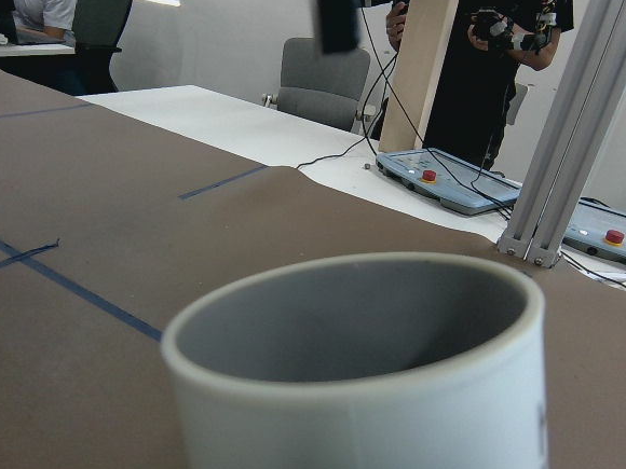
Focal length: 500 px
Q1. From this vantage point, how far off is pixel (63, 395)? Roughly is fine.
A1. 13 in

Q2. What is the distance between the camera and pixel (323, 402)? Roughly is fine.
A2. 3 in

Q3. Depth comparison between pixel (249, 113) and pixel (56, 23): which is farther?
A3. Pixel (56, 23)

